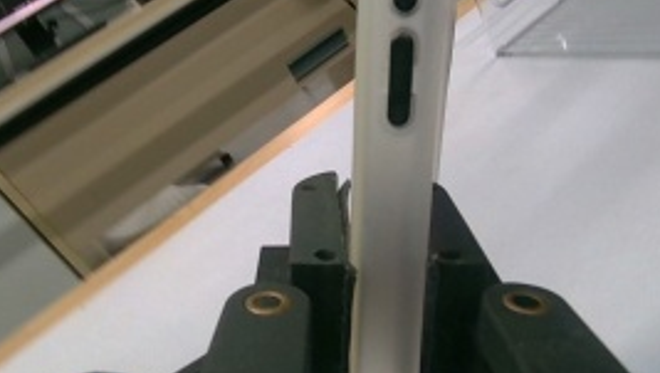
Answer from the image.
distance the phone case at (396, 198) to the point at (517, 359) - 26 millimeters
line length the point at (542, 203) to the point at (72, 344) - 314 millimeters
the point at (213, 265) vs the phone case at (396, 198) closest - The phone case at (396, 198)
deeper object, the point at (517, 359) vs the point at (218, 20) - The point at (218, 20)
the point at (428, 324) observed depth - 81 millimeters
sensor-to-point at (542, 203) distance - 257 millimeters
